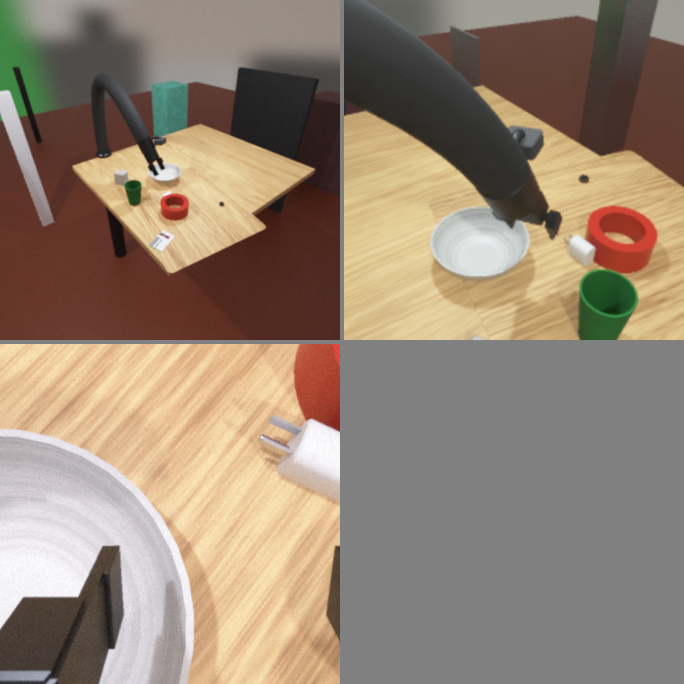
Prompt: Find the depth of the charger seen at 323,459. (in inches) A rough figure will do.
Response: 8in

Prompt: What's the camera's distance to the surface at 145,518? (in inches) A rough figure will do.
Response: 7in

Prompt: Distance, the surface at 111,670 to the charger seen at 323,459? (in inches) A rough figure will do.
Response: 5in

Prompt: Find the distance between the surface at 293,574 and the surface at 145,518. (in inches) A rough figure will do.
Response: 4in

Prompt: If I'm looking through this camera, how far away is the surface at 111,670? (in inches) A rough figure will do.
Response: 8in

Prompt: How much more depth does the surface at 190,511 have than the surface at 46,439? (in inches) A rough figure will do.
Response: 2in

